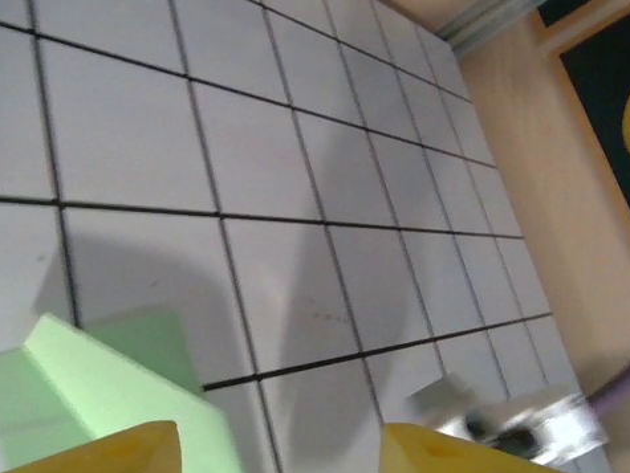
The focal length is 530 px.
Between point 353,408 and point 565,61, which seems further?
point 565,61

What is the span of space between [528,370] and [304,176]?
334 mm

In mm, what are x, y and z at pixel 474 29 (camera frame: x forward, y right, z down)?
(789, 229, -299)

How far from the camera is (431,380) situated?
1.376 ft

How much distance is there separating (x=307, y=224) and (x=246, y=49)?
0.479ft

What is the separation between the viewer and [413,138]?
56.5 centimetres

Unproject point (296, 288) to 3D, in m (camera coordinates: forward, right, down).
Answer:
(0.346, -0.013, 0.034)

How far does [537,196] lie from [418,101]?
245 mm

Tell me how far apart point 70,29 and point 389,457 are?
11.66 inches

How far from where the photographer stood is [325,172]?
1.383 feet

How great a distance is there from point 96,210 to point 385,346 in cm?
23.2

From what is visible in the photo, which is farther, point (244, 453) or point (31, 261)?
point (244, 453)

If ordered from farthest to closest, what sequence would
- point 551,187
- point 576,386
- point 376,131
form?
point 551,187
point 576,386
point 376,131

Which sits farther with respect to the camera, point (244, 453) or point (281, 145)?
point (281, 145)

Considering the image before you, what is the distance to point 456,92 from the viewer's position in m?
0.721

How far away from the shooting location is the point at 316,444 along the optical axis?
12.07 inches

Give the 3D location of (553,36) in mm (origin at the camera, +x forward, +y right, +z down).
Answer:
(744, 321, -270)

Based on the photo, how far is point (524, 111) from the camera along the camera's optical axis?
76.0cm

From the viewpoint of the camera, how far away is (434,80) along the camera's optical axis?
2.215ft

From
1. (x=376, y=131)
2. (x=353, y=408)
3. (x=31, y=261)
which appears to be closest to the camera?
(x=31, y=261)

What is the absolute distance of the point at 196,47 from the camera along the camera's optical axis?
14.37 inches

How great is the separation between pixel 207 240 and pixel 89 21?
147mm

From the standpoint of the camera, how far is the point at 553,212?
725 millimetres
